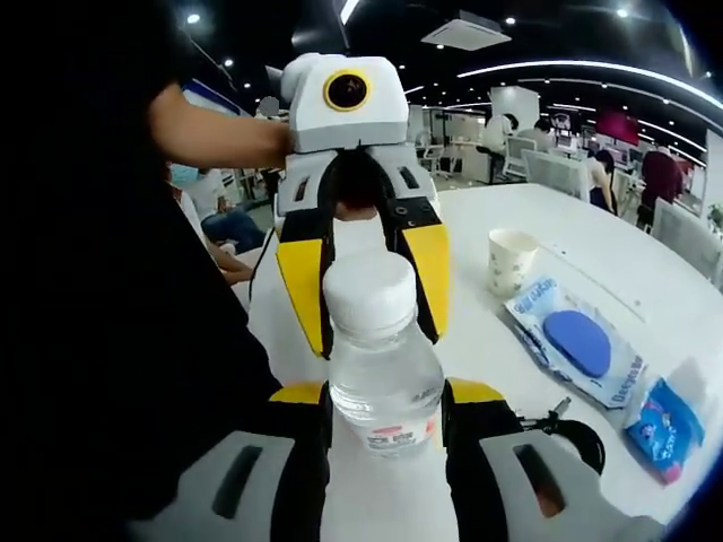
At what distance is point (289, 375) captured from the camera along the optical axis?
0.25 m

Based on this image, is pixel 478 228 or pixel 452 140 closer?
pixel 478 228

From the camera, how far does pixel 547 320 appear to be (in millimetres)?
250

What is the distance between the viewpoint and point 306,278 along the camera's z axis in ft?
0.29

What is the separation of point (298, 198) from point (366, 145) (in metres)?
0.06

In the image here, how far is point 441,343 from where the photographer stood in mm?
272

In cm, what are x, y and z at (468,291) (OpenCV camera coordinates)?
(13.1, 2.4, 34.5)

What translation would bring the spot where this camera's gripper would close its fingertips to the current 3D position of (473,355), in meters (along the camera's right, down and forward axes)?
(0.095, 0.036, 0.123)

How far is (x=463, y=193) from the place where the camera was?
31.42 inches

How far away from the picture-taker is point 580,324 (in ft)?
0.75

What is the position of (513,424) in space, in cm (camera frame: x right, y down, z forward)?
(4.7, 5.3, 6.4)

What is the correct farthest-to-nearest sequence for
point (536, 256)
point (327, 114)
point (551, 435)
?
point (536, 256) > point (551, 435) > point (327, 114)

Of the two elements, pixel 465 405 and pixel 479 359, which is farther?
pixel 479 359

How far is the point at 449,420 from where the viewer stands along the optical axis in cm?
7.8

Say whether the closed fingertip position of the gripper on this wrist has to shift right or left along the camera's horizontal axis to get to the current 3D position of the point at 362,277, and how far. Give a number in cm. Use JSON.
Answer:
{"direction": "left", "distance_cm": 1.7}

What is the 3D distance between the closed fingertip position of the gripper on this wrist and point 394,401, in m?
0.04

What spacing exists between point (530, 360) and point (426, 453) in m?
0.16

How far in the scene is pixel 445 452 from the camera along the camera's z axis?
0.16m

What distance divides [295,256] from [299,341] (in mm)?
235

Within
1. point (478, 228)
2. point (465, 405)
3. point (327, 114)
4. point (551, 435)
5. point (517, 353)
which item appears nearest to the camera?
point (465, 405)

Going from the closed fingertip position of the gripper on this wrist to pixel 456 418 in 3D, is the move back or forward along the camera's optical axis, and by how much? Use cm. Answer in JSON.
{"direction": "back", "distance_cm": 5.4}

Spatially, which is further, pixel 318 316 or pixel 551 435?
pixel 551 435

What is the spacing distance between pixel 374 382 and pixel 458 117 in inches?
225.33

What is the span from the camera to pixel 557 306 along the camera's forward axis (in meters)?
0.27

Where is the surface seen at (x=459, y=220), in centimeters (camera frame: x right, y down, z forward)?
(19.9, -14.2, 58.0)

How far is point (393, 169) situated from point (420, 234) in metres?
0.05

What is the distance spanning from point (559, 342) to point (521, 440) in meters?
0.24
